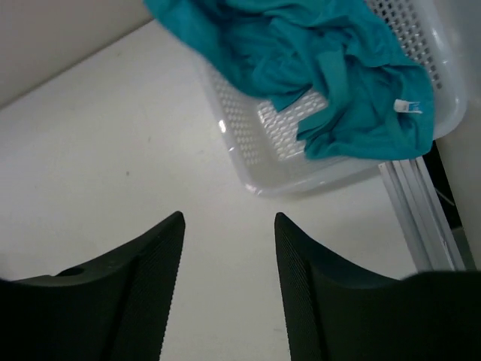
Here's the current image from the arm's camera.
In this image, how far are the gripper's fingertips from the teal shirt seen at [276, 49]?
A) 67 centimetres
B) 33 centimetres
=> B) 33 centimetres
